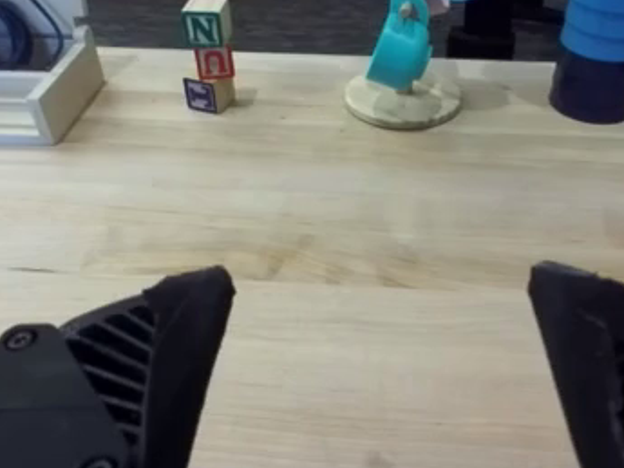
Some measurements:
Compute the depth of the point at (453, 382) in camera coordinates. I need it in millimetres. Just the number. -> 342
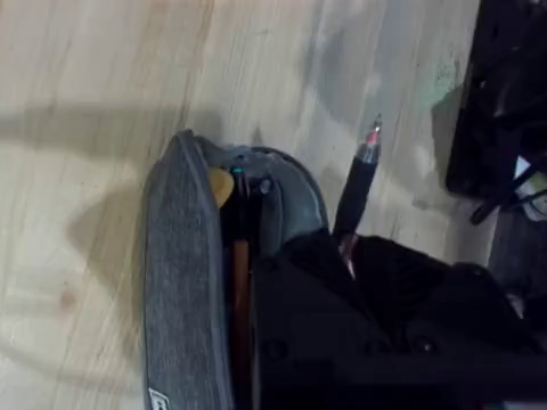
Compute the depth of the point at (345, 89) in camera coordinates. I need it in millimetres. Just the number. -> 359
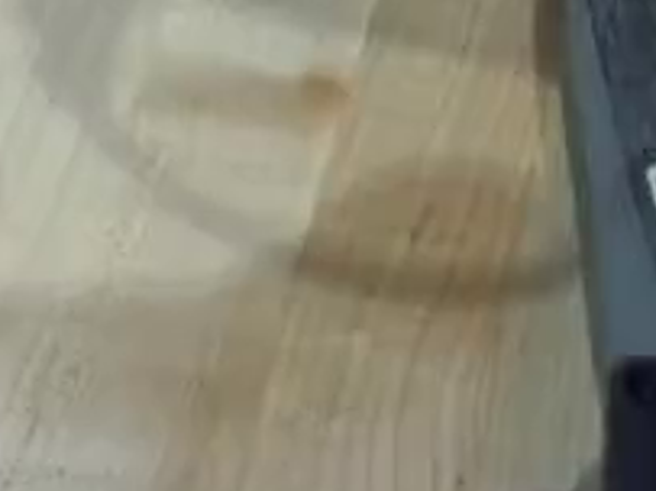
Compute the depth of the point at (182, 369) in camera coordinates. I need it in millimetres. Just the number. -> 248
